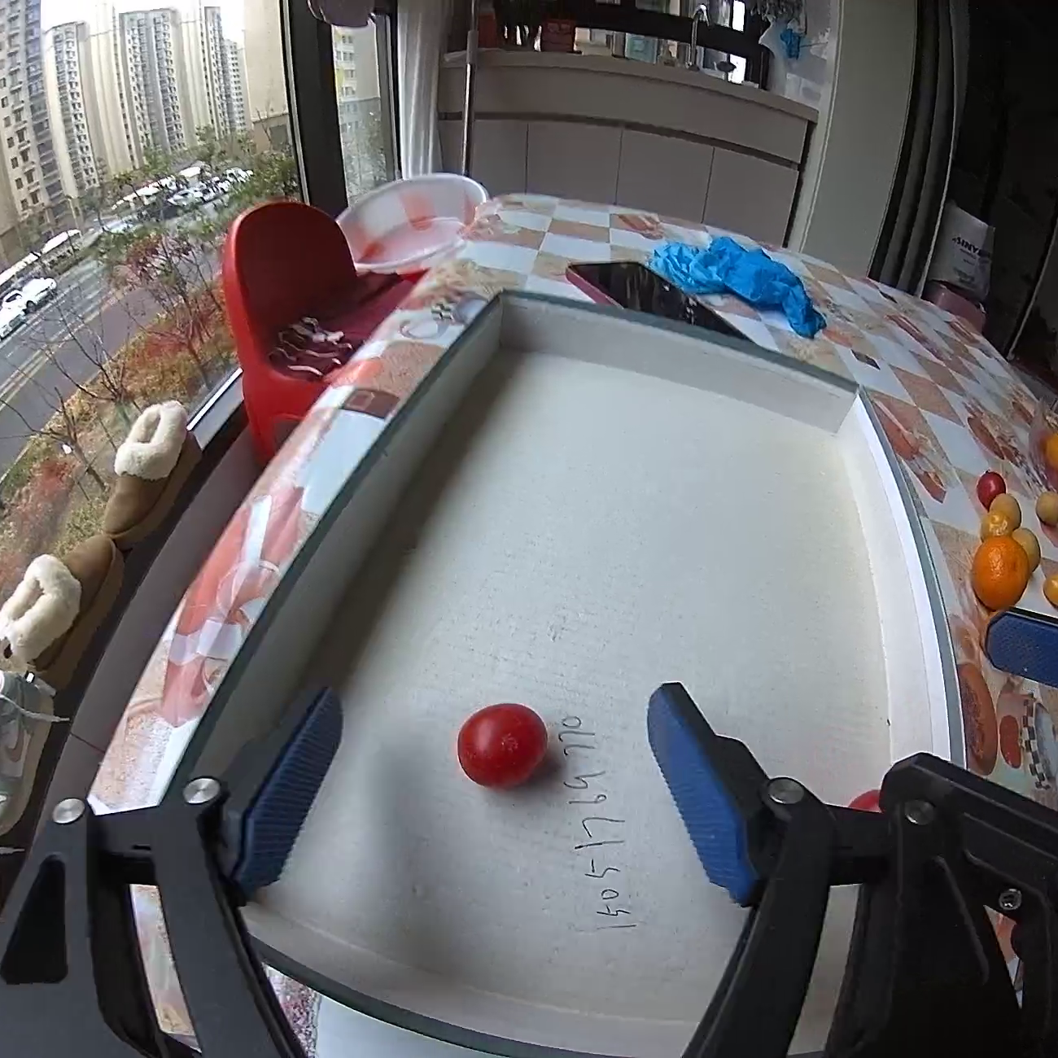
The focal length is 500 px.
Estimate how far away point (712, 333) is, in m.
0.229
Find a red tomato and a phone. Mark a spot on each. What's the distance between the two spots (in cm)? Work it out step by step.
Red tomato: at (504, 740), depth ≈ 11.4 cm
Phone: at (626, 284), depth ≈ 32.4 cm
Offset across the image ≈ 26.4 cm
Depth offset = 32.4 - 11.4 = 21.0 cm
Distance = √(offset across the image² + depth offset²) = √(26.4² + 21.0²) = 33.7 cm
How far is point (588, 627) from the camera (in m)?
0.158
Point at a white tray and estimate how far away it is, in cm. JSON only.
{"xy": [603, 509], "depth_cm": 19.0}
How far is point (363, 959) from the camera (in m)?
0.096
